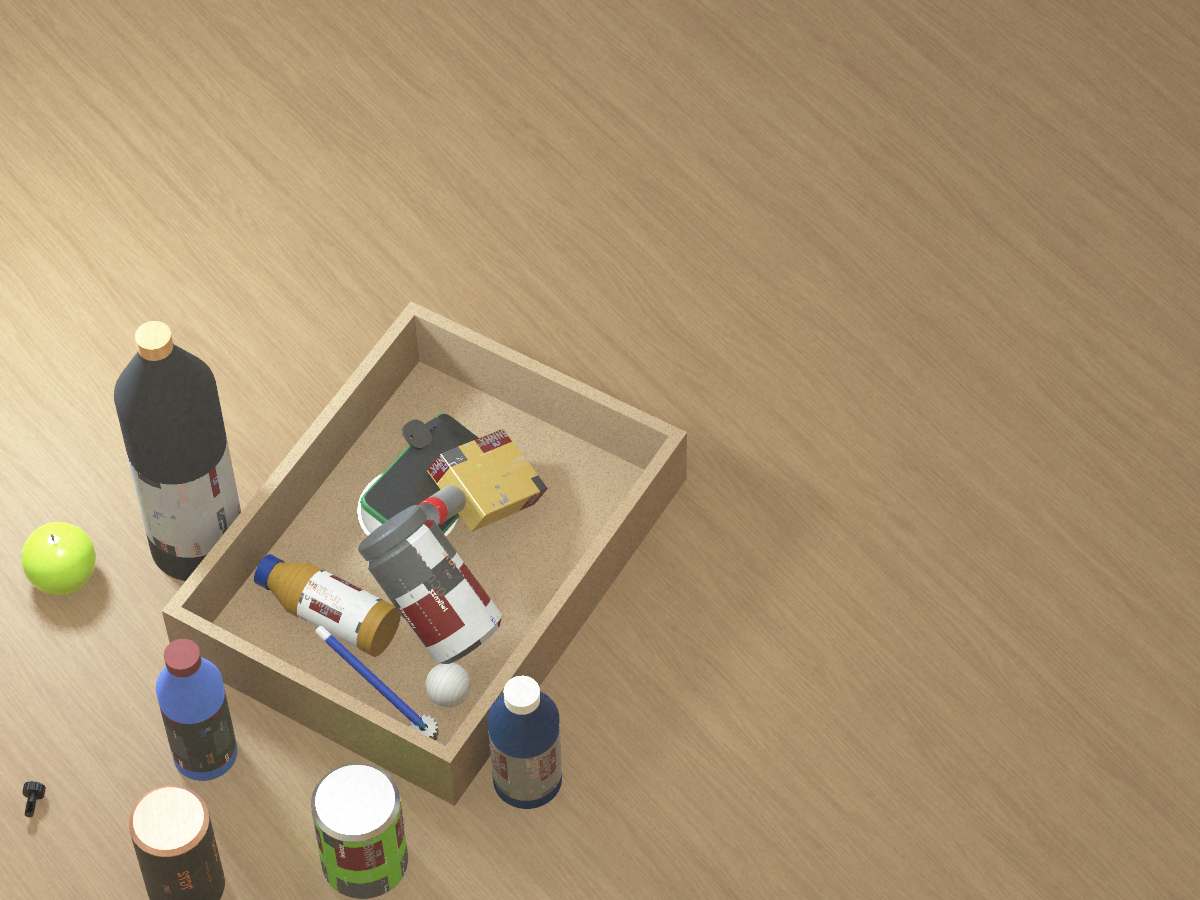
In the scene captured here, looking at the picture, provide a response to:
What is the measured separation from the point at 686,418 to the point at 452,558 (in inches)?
13.07

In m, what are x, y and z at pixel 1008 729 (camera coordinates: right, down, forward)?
(0.359, 0.245, 2.690)

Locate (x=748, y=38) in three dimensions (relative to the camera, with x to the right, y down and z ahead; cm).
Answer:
(15.4, -42.6, 317.1)

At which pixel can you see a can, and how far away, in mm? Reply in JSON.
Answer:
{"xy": [176, 845], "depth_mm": 2498}

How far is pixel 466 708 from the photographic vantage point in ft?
8.880

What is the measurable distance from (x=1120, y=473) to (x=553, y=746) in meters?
0.626

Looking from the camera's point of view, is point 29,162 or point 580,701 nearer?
point 580,701

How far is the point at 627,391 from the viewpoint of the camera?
2.910m

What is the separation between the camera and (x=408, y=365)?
9.551ft

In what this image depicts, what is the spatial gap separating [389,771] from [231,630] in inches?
8.14

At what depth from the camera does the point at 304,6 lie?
10.520ft

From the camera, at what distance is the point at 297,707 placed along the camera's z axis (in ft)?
8.794

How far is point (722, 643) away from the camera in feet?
9.008

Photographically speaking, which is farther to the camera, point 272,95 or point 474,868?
point 272,95

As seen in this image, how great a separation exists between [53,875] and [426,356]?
0.620m

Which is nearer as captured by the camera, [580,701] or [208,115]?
[580,701]

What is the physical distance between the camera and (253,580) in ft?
9.147

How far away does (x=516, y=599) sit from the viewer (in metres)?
2.772

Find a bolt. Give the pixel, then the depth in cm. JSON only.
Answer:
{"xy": [32, 795], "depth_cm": 265.0}
